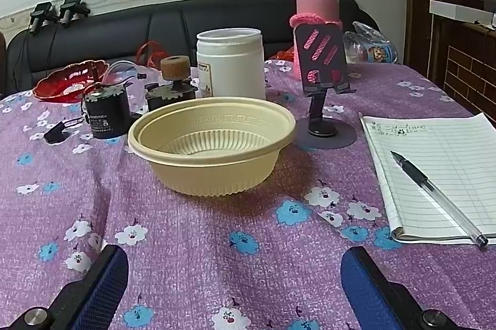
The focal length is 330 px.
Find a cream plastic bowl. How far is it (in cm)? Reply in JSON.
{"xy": [212, 144], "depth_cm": 33.5}
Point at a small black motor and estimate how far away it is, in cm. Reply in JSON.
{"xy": [105, 112], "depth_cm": 38.4}
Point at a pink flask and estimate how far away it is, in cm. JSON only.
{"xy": [317, 5], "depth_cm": 44.6}
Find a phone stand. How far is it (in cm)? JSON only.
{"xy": [320, 80], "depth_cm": 33.9}
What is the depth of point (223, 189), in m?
0.254
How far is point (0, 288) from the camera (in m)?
0.189
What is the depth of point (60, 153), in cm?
36.8
